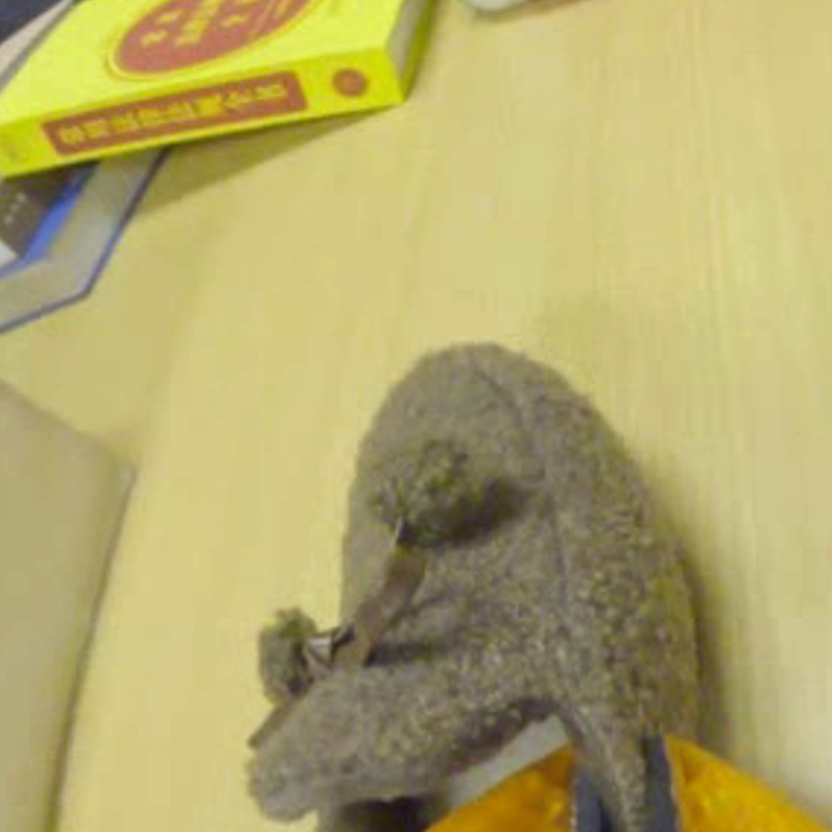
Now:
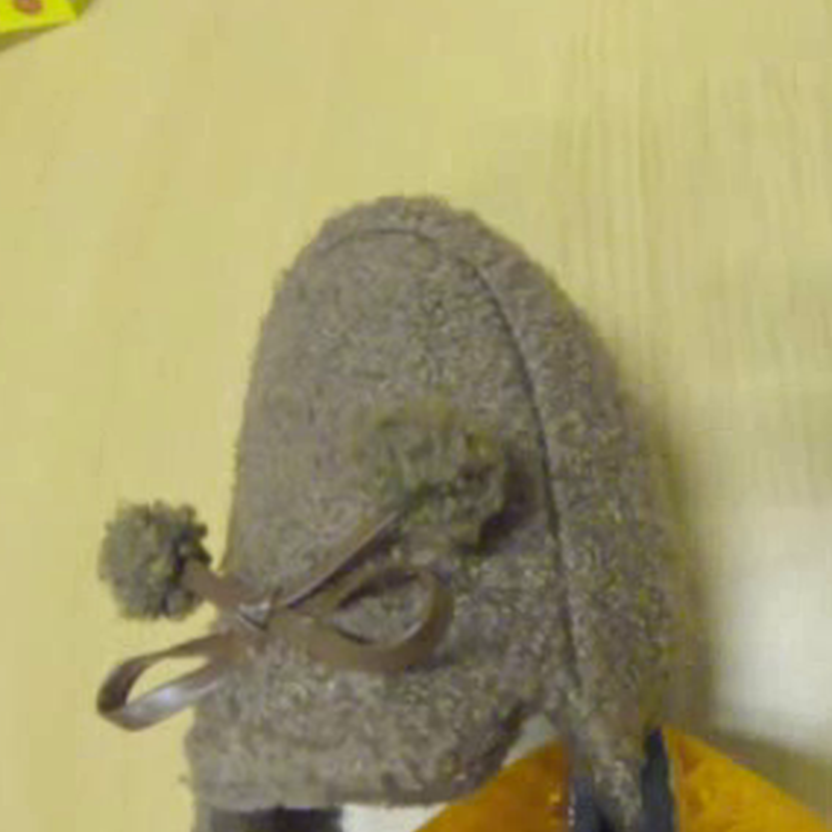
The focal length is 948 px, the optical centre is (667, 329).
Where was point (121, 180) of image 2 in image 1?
[550, 218]
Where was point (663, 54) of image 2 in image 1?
out of view
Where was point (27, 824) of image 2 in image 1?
out of view
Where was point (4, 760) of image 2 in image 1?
out of view
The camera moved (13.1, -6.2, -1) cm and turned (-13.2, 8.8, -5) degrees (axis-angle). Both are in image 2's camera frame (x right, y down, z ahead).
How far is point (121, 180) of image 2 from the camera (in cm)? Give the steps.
Match in image 1: (550, 218)
Lens distortion: too large to triangulate
Depth: about 32.9 cm
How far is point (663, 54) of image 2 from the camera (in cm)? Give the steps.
Match in image 1: out of view, so can't triangulate
Depth: about 28.8 cm
